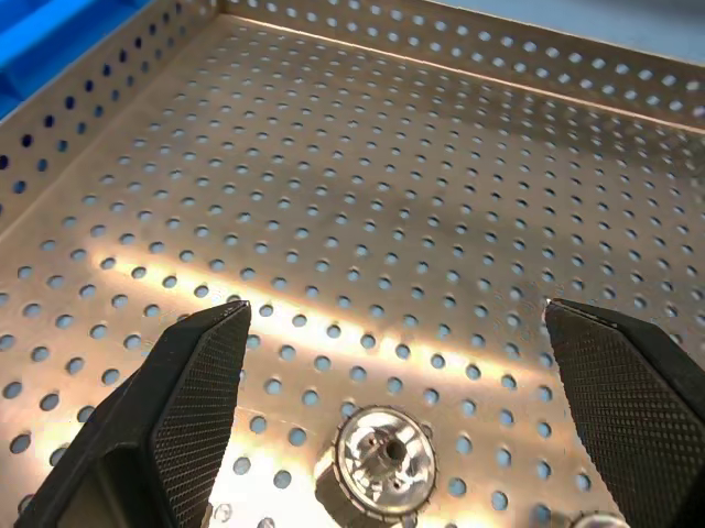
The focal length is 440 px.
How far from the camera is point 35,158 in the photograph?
0.729 feet

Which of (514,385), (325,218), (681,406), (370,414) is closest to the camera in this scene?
(681,406)

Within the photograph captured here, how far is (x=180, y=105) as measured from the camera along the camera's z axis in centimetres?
29.1

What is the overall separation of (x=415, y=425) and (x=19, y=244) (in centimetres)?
20.7

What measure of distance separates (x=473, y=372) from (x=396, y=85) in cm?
22.7

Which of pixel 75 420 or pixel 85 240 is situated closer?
pixel 75 420

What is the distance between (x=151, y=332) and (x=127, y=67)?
180 mm

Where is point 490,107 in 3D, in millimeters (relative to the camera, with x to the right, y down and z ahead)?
(112, -119, 332)

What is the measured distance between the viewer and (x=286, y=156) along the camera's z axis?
275 millimetres

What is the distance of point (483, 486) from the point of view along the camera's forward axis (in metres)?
0.18

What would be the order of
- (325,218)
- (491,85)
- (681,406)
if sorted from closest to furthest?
(681,406) < (325,218) < (491,85)

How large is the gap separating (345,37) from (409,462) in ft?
1.06

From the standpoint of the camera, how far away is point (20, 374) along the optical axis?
0.18 meters

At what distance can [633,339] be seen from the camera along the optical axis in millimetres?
75

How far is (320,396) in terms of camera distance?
0.19m

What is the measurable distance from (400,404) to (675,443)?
0.14 metres

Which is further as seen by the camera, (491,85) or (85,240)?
(491,85)

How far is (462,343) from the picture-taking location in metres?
0.21

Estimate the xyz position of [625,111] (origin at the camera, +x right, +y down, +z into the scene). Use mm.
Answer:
(226, -121, 346)

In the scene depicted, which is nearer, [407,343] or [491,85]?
[407,343]

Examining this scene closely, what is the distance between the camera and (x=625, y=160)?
1.038 feet

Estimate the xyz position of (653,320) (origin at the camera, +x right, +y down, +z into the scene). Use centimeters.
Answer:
(16.9, 3.3, 23.5)

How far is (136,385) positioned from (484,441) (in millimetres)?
164
